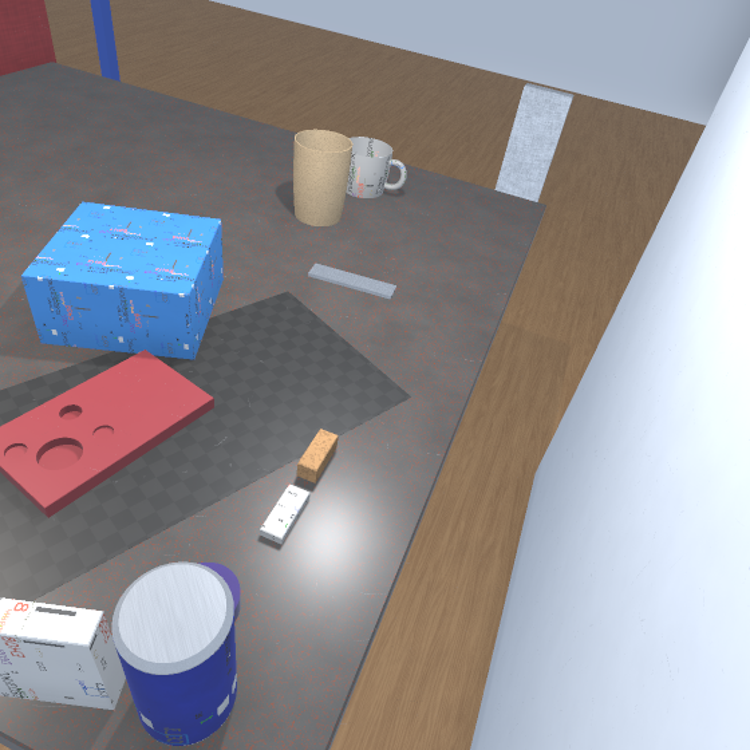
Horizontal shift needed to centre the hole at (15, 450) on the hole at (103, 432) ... 3 inches
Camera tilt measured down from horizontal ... 41 degrees
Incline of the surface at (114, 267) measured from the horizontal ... 0 degrees
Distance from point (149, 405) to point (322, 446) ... 7 inches
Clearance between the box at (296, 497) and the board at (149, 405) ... 5 inches
